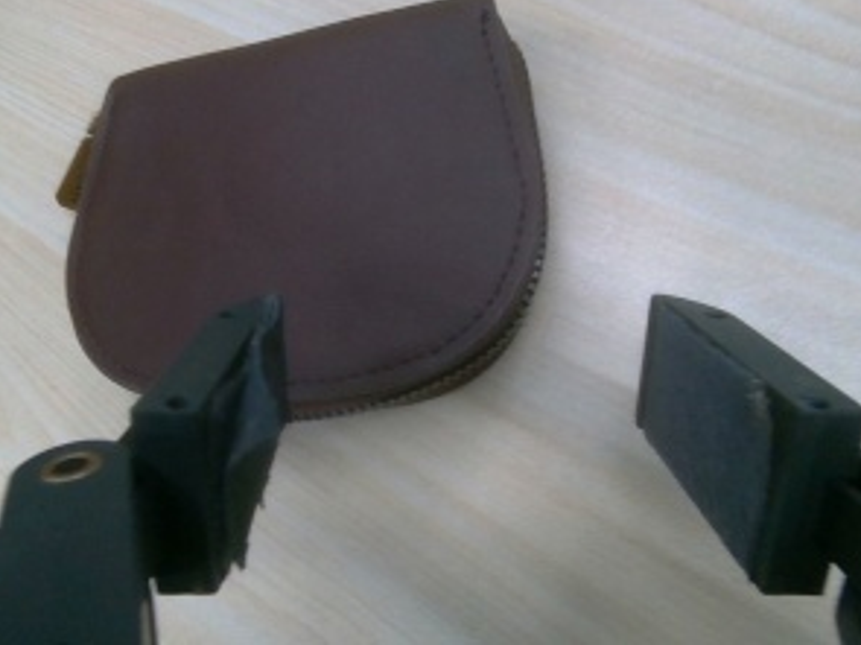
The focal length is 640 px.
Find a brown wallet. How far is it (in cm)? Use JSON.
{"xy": [307, 167], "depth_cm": 14.4}
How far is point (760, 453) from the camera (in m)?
0.071
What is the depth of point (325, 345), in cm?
13.2
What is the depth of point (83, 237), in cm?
15.7
